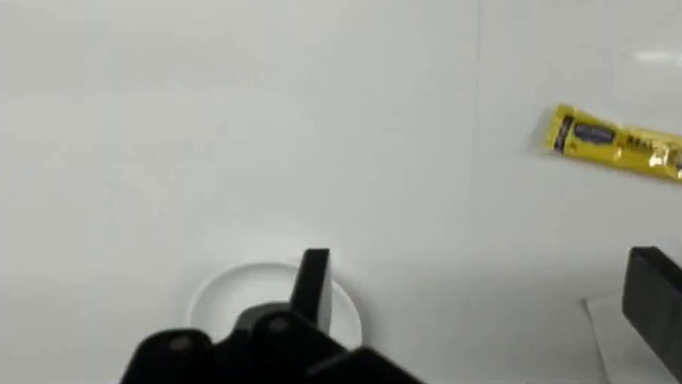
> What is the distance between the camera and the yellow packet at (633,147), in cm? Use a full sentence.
The yellow packet at (633,147) sits 33 cm from the camera.
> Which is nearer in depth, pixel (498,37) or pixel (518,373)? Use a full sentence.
Of pixel (498,37) and pixel (518,373), the one in front from the camera's view is pixel (498,37).
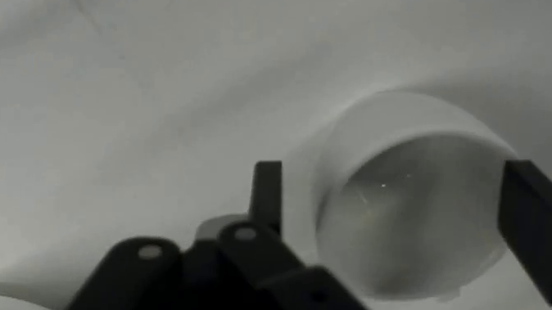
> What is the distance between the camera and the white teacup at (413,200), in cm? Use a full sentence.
The white teacup at (413,200) sits 22 cm from the camera.
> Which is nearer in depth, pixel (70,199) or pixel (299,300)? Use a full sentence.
Of pixel (70,199) and pixel (299,300), the one in front from the camera's view is pixel (299,300).
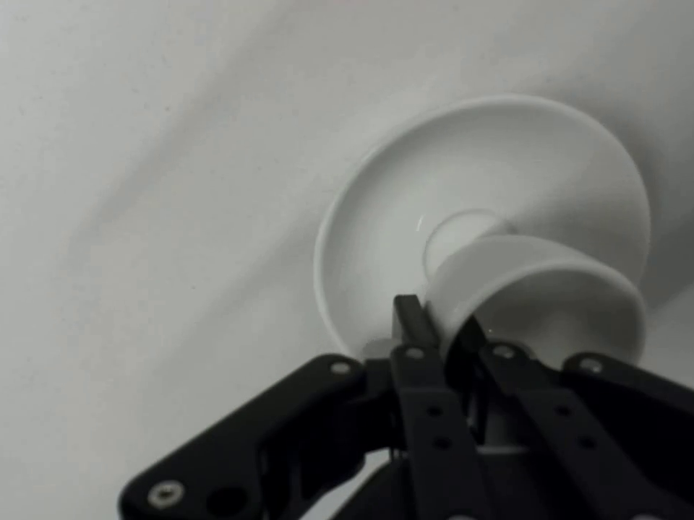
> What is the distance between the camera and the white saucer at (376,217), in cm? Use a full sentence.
The white saucer at (376,217) sits 19 cm from the camera.
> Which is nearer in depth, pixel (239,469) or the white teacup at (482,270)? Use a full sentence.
Of pixel (239,469) and the white teacup at (482,270), the one in front from the camera's view is pixel (239,469).
